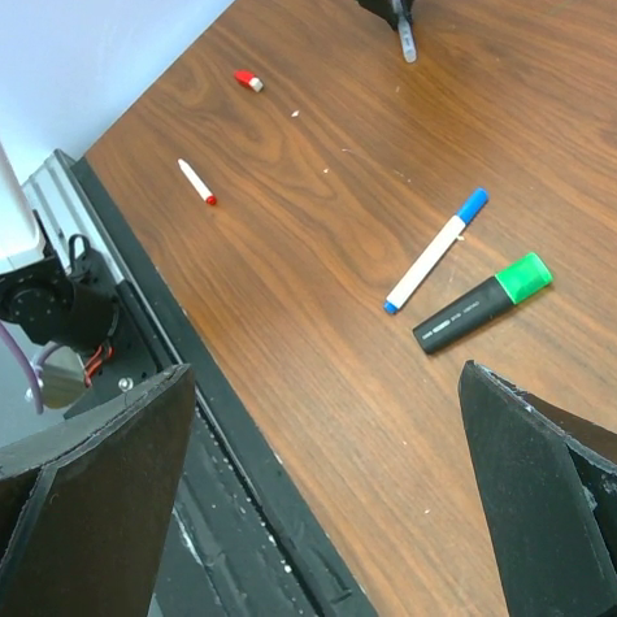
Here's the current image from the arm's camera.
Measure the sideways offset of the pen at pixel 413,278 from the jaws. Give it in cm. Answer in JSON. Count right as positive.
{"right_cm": 6.8}

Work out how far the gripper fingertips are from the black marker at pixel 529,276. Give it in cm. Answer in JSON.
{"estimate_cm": 26.1}

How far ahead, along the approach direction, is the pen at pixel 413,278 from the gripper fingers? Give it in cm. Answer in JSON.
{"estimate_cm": 20.1}

